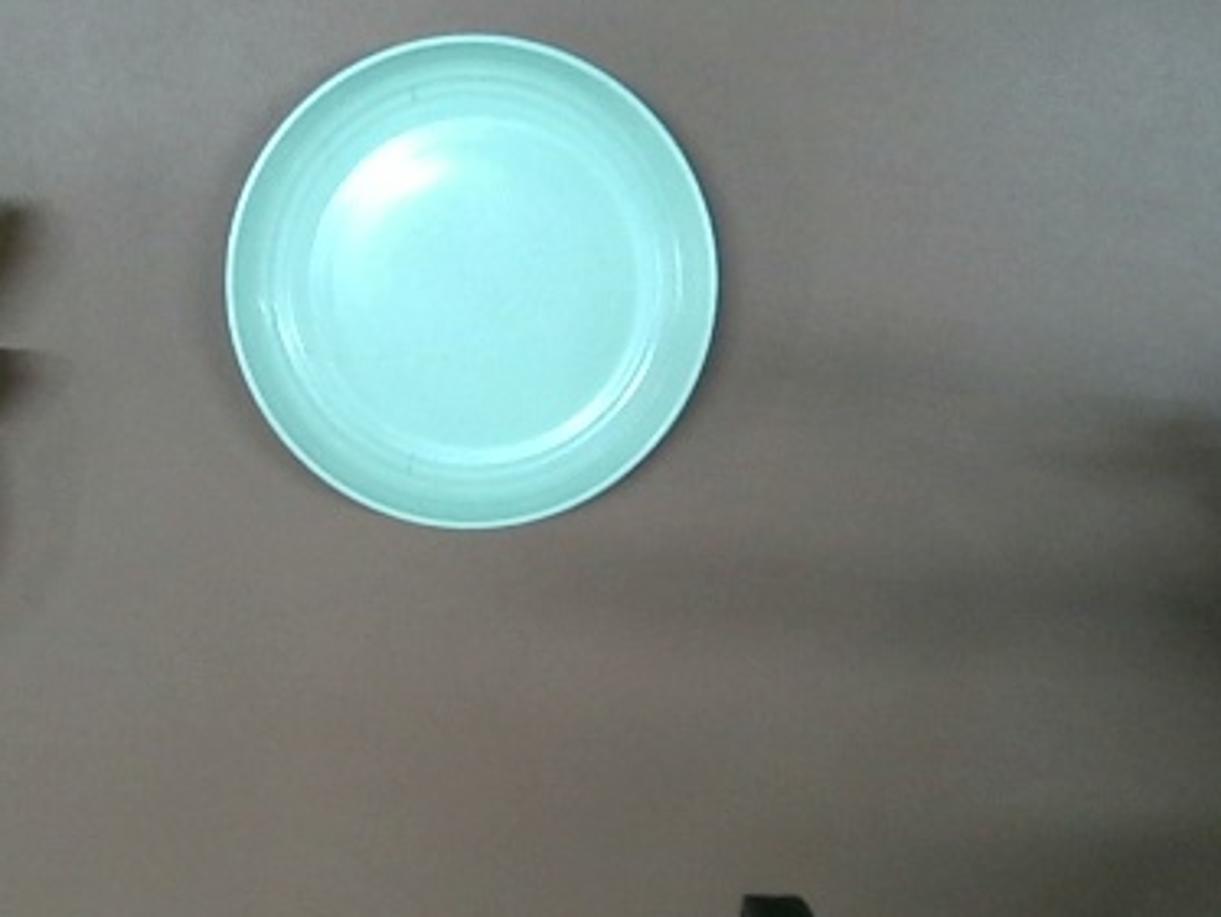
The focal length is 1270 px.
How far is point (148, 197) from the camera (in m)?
0.533
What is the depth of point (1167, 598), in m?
0.554
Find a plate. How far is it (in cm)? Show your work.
Location: (471, 246)
Opposite edges: (226, 282), (716, 282)
Apparent size = 716 - 226 = 490 px
Real size ~ 19.8 cm
Depth = focal length * real size / apparent size = 1270 * 19.8 / 490 = 51.3 cm
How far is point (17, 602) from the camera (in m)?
0.579
